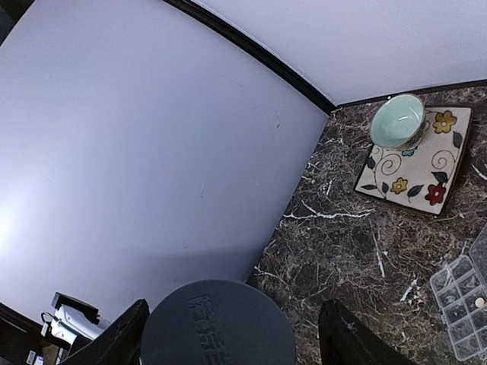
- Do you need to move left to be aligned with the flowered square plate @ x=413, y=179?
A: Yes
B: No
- B
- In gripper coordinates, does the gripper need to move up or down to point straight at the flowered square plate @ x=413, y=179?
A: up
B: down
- B
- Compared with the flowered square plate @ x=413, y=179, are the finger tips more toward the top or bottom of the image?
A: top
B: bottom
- B
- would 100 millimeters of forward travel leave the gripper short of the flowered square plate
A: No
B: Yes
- B
